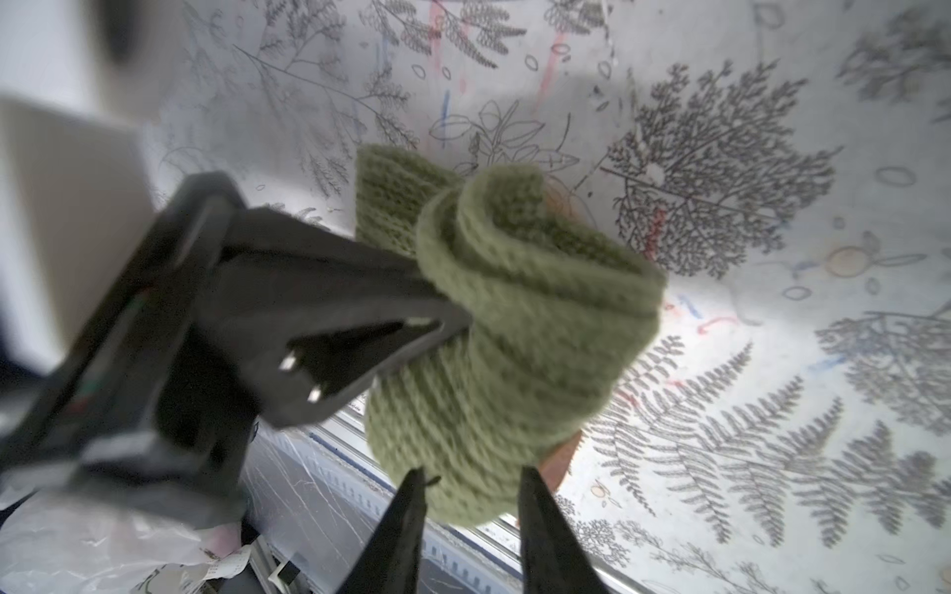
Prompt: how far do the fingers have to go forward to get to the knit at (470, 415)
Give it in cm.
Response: Estimated 1.9 cm.

